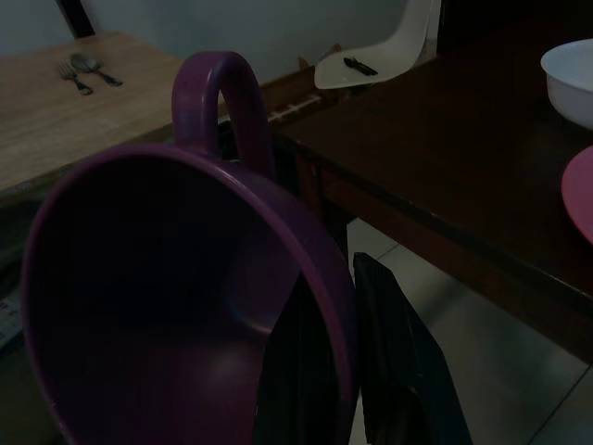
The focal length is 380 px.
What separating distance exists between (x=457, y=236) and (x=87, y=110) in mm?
457

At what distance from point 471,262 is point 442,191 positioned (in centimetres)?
6.5

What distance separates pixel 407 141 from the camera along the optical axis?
0.388 metres

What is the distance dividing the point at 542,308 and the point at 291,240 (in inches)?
10.99

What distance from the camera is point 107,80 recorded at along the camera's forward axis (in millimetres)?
567

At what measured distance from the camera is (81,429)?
0.296ft

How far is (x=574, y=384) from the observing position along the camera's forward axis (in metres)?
0.806

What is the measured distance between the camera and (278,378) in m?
0.064

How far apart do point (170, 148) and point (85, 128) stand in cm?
42.3

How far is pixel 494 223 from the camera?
292mm

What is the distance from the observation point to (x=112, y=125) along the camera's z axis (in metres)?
0.419

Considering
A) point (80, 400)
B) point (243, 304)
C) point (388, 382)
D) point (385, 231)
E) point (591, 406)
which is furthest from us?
point (591, 406)

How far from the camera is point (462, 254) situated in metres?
0.307

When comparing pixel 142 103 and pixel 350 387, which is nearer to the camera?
pixel 350 387

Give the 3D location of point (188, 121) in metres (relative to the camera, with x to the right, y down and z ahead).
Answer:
(-0.023, -0.020, 0.080)

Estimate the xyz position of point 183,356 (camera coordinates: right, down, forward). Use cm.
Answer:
(-3.9, 4.9, 12.8)

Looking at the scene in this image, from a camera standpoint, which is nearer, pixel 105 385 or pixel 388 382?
pixel 388 382

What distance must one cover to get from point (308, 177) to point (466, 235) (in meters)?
0.192

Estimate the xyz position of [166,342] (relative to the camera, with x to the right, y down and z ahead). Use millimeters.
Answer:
(-44, 43, 127)

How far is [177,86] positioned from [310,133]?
35.1cm

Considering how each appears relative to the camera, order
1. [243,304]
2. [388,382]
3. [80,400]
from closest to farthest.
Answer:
[388,382], [80,400], [243,304]

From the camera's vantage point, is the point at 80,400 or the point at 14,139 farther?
the point at 14,139

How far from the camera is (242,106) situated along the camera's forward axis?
0.341 feet
